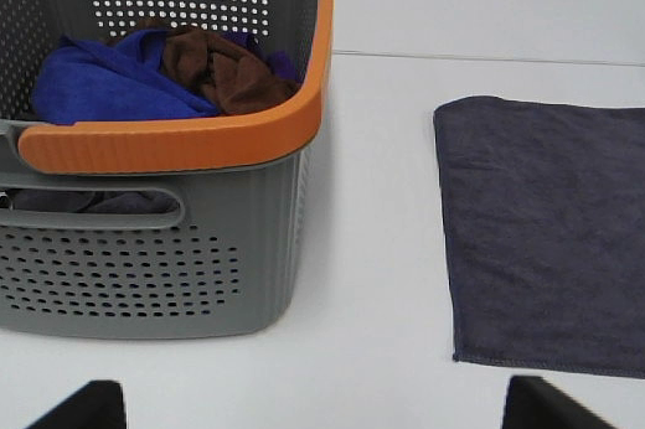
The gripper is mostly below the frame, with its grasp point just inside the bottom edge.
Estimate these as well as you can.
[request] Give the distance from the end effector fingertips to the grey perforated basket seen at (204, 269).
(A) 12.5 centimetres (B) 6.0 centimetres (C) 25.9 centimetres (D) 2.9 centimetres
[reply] C
